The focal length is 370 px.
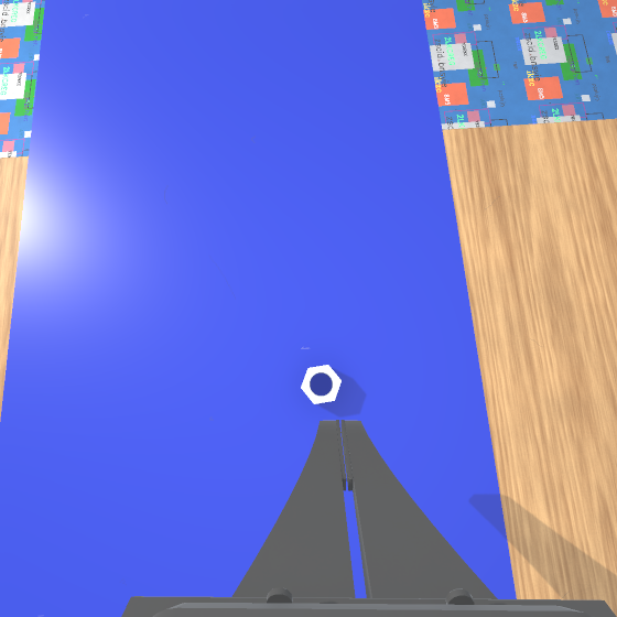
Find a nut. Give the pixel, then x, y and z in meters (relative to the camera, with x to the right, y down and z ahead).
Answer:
(321, 371), at (0.007, 0.034, 0.198)

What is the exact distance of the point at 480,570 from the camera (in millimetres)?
185

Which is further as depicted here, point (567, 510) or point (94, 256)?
point (94, 256)

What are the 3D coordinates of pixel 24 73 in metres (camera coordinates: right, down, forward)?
(-1.050, -0.871, 1.363)

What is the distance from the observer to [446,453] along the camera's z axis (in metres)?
0.197

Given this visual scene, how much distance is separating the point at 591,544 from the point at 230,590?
0.184 meters

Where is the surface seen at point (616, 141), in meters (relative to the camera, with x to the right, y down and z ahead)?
(0.195, -0.106, 0.233)

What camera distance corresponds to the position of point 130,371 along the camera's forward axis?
21.1cm

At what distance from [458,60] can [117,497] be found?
1636 mm

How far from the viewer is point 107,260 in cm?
22.5

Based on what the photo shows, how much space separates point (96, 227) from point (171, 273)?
0.058 metres

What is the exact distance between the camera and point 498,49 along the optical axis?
4.365ft

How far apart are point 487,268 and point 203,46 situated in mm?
242

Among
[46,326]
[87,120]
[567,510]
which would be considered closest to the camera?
[567,510]

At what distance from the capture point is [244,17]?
26.1 cm

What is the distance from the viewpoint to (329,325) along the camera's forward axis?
0.213 m

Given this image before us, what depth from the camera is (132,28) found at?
0.261 metres

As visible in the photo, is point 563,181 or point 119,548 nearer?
point 119,548
